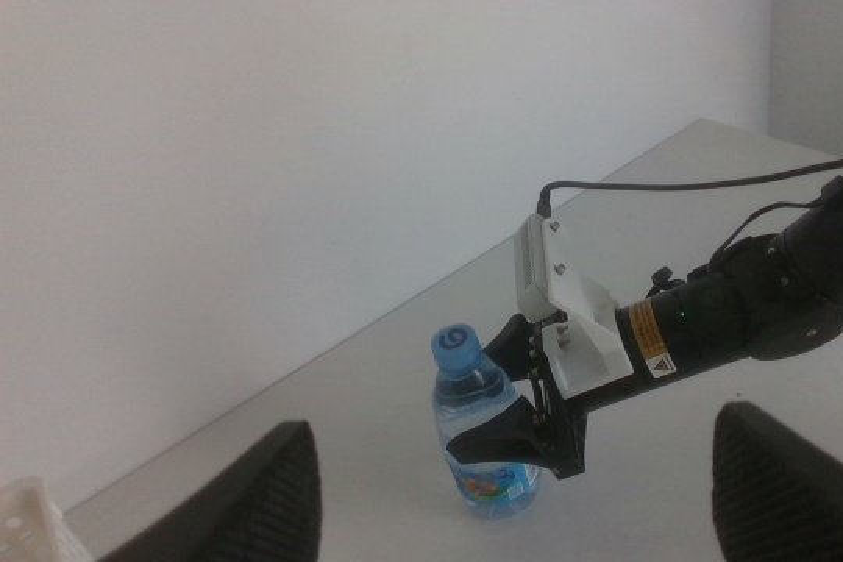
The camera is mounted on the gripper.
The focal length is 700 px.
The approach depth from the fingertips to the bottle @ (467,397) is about 11.8 in.
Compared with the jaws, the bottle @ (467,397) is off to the left.
